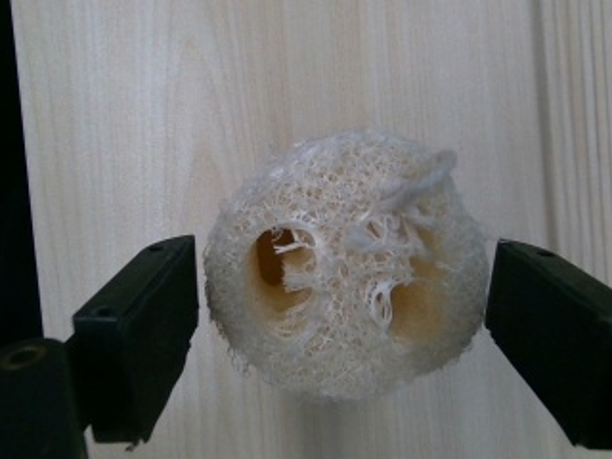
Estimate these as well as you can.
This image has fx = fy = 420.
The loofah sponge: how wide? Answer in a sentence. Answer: The span of the loofah sponge from edge to edge is 60 mm.
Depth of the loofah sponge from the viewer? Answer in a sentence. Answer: The distance from the camera to the loofah sponge is 89 mm.
